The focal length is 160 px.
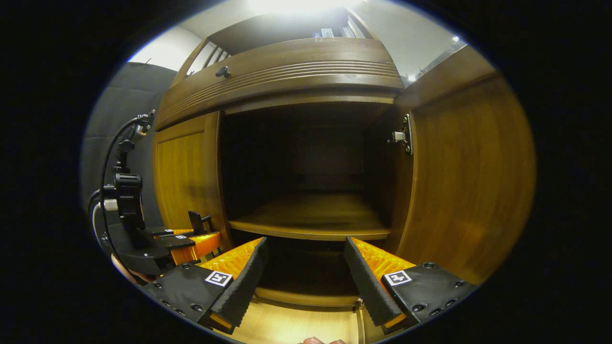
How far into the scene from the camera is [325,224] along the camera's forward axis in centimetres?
24.6

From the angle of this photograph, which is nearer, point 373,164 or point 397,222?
point 397,222

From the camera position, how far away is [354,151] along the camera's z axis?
19.98 inches

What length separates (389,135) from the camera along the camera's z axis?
0.214m

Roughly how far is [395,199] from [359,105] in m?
0.166

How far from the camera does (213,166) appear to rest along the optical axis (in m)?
0.213

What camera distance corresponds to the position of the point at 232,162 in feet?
0.844

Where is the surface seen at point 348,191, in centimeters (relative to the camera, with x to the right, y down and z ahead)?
(13.9, 5.9, 49.1)

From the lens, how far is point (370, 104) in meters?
0.189

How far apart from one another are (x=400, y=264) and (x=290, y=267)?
0.490 meters

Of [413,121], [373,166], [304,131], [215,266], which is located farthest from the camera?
[304,131]

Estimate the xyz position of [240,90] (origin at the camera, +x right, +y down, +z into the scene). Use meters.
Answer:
(-0.104, -0.153, 0.189)

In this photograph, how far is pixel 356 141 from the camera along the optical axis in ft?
1.644

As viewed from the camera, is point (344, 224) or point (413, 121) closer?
point (413, 121)

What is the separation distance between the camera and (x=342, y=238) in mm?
208

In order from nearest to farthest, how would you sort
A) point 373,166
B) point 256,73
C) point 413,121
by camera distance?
point 413,121, point 256,73, point 373,166

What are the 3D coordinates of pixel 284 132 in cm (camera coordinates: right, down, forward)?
(-8.3, -17.9, 53.5)

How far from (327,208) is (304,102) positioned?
25.0 centimetres

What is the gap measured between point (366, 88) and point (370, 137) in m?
0.219

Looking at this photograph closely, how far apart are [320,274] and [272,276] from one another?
15.8 centimetres

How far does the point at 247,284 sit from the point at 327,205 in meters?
0.293

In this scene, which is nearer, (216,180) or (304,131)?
(216,180)

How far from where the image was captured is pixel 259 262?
0.363 feet
